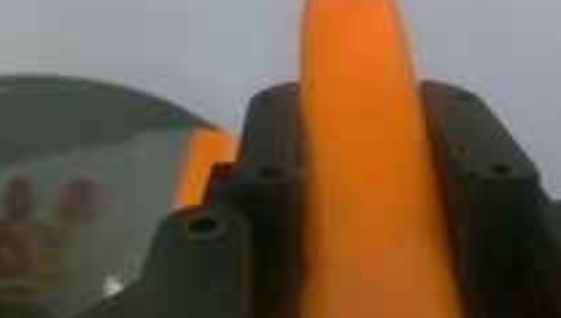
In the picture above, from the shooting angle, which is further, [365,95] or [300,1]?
[300,1]

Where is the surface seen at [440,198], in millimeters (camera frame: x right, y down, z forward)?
(25, 6, 90)

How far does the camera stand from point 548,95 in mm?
220

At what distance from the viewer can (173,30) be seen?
0.26 metres

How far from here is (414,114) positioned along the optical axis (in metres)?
0.10

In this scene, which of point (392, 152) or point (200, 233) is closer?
point (200, 233)

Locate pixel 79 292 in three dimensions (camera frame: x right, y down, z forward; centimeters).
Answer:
(-5.9, 3.9, 18.0)

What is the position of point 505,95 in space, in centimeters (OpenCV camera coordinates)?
(8.7, -2.4, 22.2)

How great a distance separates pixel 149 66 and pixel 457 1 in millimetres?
143

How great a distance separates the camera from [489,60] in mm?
235

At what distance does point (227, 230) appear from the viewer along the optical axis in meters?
0.07

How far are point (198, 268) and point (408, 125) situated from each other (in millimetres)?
49

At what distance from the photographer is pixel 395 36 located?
12.8 cm

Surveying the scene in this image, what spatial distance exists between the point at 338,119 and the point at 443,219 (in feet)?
0.08

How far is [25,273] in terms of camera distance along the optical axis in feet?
0.61

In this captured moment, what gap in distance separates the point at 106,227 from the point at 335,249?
0.416 ft

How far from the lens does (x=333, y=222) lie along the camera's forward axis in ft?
0.29

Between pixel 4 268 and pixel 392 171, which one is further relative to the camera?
pixel 4 268

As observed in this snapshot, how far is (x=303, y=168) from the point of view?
0.301 feet

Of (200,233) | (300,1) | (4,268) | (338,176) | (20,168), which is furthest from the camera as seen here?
(300,1)

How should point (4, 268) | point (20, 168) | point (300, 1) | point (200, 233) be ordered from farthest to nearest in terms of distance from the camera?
point (300, 1), point (20, 168), point (4, 268), point (200, 233)

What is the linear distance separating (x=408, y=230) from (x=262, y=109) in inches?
1.40

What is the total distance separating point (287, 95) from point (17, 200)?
129 mm
